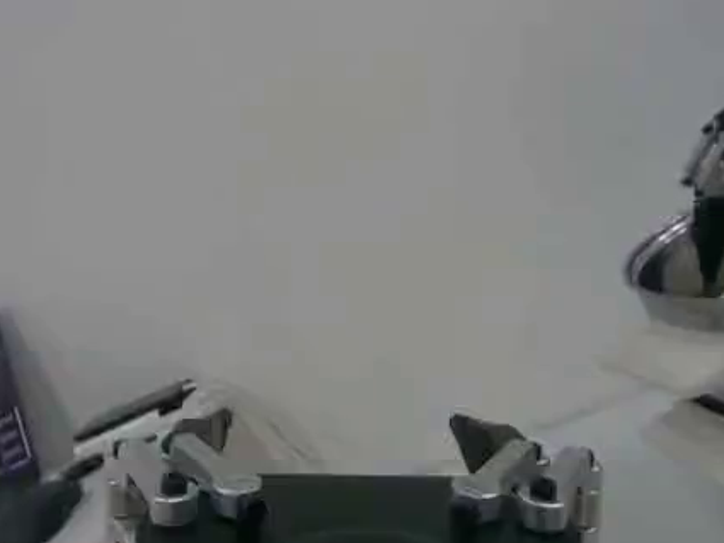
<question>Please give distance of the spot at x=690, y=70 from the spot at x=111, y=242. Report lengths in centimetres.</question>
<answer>About 70.5 cm.</answer>
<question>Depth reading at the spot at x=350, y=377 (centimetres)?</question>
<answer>About 72.4 cm.</answer>
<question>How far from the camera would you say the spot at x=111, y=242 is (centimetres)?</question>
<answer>About 72.5 cm.</answer>
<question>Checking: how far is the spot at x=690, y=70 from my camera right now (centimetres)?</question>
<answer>About 61.7 cm.</answer>
